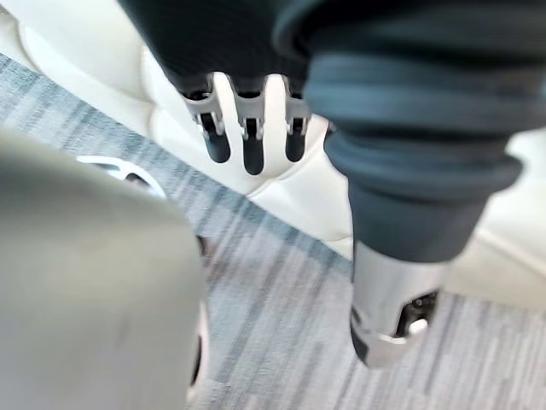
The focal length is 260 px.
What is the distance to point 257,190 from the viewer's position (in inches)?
19.01

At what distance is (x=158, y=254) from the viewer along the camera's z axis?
0.16m

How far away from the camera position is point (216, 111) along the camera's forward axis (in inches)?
5.36

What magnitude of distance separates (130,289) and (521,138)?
412 mm

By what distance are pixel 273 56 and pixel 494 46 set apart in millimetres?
46

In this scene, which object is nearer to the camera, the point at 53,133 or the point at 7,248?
the point at 7,248

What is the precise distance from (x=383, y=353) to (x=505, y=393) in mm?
1270

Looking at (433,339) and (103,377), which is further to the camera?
(433,339)

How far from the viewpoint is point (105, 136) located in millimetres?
541

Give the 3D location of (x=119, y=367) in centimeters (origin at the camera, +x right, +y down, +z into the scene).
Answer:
(-8.3, 8.1, 13.4)

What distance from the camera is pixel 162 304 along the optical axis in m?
0.16

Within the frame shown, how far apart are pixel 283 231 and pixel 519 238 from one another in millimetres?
450

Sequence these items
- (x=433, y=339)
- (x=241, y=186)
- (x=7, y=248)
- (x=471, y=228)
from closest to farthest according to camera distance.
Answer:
(x=471, y=228) < (x=7, y=248) < (x=241, y=186) < (x=433, y=339)

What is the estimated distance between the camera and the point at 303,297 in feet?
2.15

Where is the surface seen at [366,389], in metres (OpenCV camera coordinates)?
(0.239, 0.489, 0.706)

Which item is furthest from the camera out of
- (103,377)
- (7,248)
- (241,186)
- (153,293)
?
(241,186)

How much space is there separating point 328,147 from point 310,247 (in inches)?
24.36

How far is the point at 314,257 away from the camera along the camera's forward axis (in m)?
0.68

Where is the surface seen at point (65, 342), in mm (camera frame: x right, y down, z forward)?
(-93, 57, 111)

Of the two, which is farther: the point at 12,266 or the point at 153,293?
the point at 153,293

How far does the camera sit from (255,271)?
0.62 metres

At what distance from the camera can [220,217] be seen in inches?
23.64

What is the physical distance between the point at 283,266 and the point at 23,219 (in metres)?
0.57
